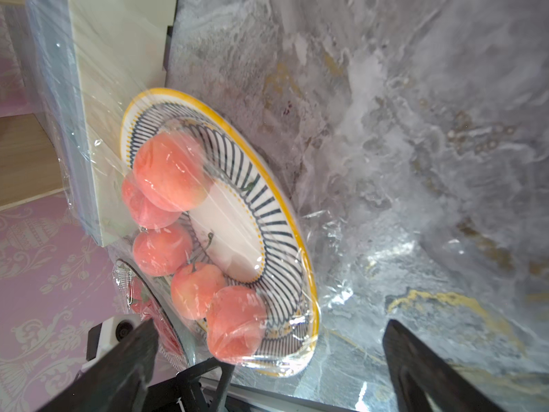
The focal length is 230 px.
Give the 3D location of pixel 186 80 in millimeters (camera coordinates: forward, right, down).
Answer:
(161, -63, -84)

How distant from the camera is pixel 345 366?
0.569 ft

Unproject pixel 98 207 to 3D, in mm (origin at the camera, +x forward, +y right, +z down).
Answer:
(227, -178, 1)

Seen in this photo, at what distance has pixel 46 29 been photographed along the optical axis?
0.450 feet

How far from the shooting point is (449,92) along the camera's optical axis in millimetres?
82

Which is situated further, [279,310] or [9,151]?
[9,151]

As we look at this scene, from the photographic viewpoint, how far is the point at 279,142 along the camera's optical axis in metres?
0.132

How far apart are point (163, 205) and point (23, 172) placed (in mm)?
571

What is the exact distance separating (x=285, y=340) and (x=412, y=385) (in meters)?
0.098

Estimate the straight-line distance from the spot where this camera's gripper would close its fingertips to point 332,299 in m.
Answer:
0.071

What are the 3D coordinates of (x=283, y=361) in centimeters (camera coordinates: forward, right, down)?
(16.1, 0.6, 10.0)

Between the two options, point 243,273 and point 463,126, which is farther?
point 243,273

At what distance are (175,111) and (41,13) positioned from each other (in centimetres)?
9.5

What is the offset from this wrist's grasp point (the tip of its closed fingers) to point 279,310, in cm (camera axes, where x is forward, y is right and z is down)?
(7.6, 0.6, 2.2)

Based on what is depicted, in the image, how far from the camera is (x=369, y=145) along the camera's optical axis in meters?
0.105

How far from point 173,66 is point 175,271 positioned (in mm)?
162

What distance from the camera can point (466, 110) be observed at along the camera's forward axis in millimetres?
81

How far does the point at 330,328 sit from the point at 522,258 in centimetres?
11.3

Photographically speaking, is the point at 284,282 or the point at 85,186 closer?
the point at 284,282

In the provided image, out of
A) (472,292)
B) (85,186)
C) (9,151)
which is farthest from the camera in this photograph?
(9,151)

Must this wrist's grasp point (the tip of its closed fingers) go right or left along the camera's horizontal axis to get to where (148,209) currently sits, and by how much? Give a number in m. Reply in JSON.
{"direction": "left", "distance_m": 0.093}

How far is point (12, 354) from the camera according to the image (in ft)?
1.671

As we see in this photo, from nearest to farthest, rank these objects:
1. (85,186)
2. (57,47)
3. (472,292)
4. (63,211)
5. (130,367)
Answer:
1. (130,367)
2. (472,292)
3. (57,47)
4. (85,186)
5. (63,211)

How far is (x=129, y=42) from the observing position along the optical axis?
0.150 m

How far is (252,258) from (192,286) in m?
0.065

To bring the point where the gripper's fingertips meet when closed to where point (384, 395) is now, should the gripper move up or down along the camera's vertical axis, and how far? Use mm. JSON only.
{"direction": "down", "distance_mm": 70}

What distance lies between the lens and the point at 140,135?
0.574 ft
